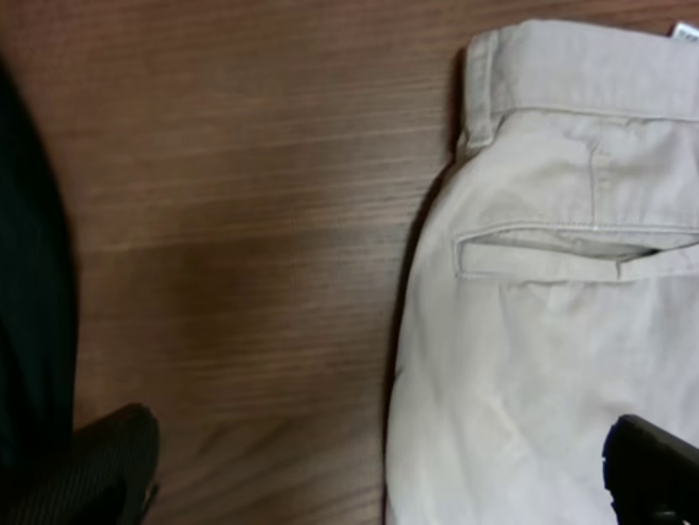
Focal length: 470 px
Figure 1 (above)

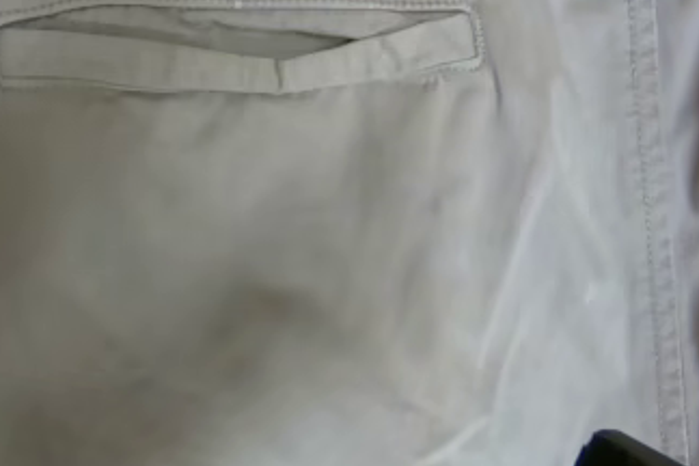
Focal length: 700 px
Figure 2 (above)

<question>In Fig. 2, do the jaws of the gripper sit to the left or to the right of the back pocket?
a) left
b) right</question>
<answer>b</answer>
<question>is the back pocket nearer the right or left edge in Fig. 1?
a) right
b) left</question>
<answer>a</answer>
